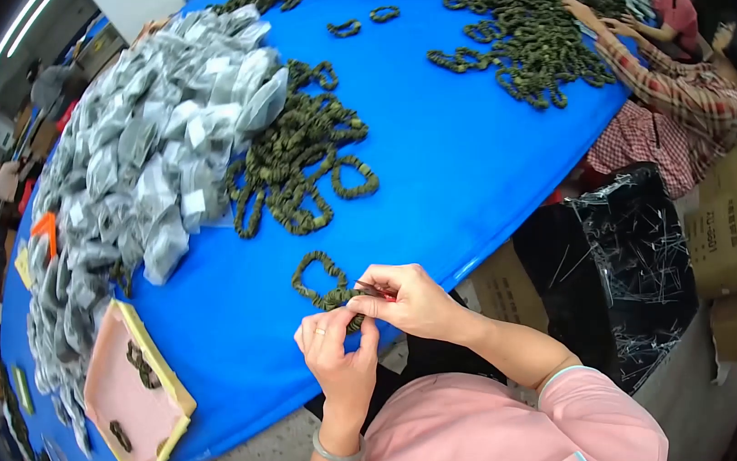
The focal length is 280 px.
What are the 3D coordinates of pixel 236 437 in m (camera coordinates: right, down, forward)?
(-0.211, 0.318, 0.309)

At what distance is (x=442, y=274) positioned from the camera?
1.191 feet

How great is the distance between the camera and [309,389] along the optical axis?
0.336 meters

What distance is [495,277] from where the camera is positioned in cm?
81.4

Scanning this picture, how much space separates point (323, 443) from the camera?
10.44 inches

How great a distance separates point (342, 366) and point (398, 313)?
7.8 cm

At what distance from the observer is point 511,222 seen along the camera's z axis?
37.6 cm

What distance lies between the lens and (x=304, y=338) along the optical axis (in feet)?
0.942

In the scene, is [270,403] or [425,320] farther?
[270,403]

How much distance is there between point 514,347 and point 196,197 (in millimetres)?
491

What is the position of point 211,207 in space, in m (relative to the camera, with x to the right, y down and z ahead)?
(-0.243, -0.038, 0.383)

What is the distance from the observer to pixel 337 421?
0.259m

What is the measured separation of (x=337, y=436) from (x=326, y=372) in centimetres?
10.0

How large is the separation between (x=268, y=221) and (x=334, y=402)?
0.866ft

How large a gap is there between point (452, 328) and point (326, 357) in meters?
0.129

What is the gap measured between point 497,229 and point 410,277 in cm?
18.2

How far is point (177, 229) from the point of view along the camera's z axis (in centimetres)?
36.0

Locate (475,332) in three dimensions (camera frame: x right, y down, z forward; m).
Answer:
(0.112, 0.106, 0.263)

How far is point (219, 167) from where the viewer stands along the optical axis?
39.0 cm
